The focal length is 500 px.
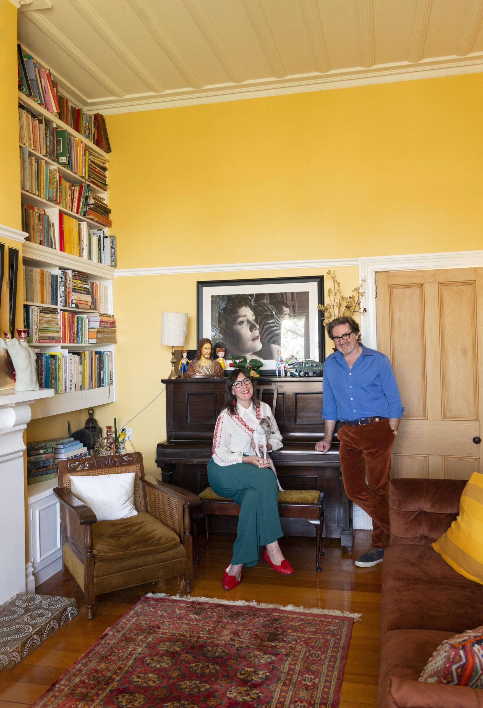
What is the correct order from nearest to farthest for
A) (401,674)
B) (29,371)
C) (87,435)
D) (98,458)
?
(401,674) → (29,371) → (98,458) → (87,435)

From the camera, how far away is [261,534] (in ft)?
11.1

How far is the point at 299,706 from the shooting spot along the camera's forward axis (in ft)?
7.09

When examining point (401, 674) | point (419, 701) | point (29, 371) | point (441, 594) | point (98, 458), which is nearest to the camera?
point (419, 701)

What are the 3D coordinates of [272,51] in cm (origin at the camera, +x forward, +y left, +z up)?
(393, -24, 235)

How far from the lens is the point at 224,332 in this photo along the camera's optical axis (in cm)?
452

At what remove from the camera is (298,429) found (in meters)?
4.11

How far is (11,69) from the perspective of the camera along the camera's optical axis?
3.21 meters

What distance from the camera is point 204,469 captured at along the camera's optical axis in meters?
4.23

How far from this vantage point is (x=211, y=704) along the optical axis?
2174 mm

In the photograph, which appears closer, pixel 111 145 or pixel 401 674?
pixel 401 674

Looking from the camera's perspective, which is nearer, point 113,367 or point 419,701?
point 419,701

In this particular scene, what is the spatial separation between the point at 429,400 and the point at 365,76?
278 cm

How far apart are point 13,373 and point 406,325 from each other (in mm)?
3043

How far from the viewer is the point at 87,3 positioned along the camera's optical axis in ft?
11.0

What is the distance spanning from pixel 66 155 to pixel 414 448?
3.70 metres

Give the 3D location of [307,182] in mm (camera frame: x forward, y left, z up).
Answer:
(4438, -577, 1512)

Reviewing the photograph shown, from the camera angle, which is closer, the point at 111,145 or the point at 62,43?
the point at 62,43

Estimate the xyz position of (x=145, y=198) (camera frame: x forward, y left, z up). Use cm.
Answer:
(477, 90, 147)

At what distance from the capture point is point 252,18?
354cm

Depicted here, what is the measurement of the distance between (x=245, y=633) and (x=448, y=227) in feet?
11.1

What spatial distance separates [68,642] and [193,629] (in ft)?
2.18

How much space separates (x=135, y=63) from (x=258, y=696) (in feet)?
14.4
